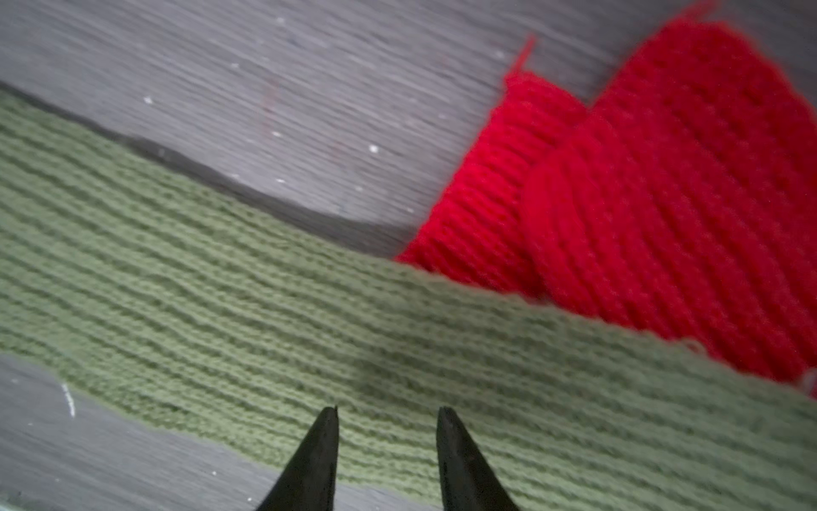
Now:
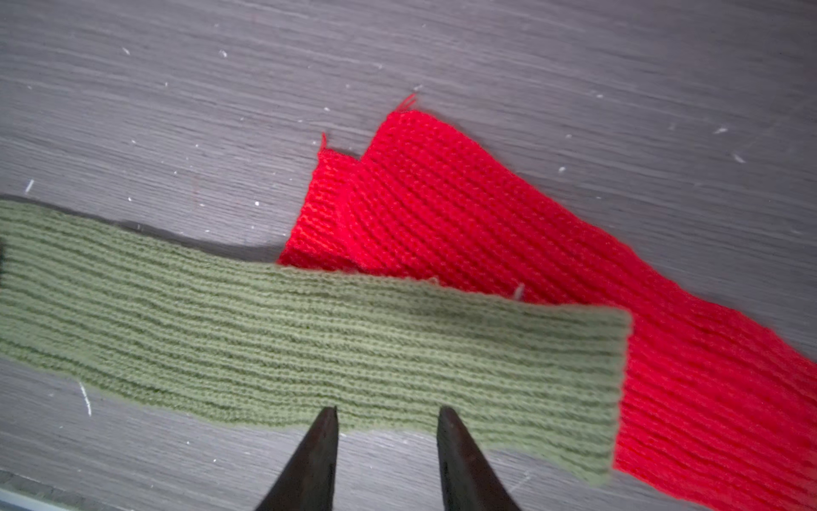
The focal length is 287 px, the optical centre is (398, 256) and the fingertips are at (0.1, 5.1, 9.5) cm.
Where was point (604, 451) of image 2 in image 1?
out of view
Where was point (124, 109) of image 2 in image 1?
out of view
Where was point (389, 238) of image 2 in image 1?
[620, 256]
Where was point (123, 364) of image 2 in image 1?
[127, 370]
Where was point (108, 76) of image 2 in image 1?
out of view
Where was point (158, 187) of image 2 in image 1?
[201, 87]
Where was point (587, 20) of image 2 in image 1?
out of view
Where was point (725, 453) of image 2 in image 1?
out of view
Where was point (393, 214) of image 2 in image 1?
[639, 216]
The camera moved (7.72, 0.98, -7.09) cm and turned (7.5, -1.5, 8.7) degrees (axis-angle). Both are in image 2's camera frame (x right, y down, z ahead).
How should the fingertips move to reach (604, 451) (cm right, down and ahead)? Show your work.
In image 1: out of view, so can't triangulate
Depth by eye ≈ 16.3 cm
Right of the camera ≈ 11.8 cm
Down from the camera ≈ 10.4 cm
From the fingertips = (right, down, depth) - fingertips = (11.8, 10.4, 16.3) - (0.1, 5.1, 9.5) = (11.7, 5.3, 6.8) cm
Would closing now pinch that exact spot? no
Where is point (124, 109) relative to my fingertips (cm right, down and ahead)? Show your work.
In image 1: out of view, so can't triangulate
Depth by eye ≈ 17.7 cm
Right of the camera ≈ -16.9 cm
Down from the camera ≈ -8.5 cm
From the fingertips = (right, down, depth) - fingertips = (-16.9, -8.5, 17.7) - (0.1, 5.1, 9.5) = (-17.0, -13.6, 8.2) cm
Would closing now pinch that exact spot? no
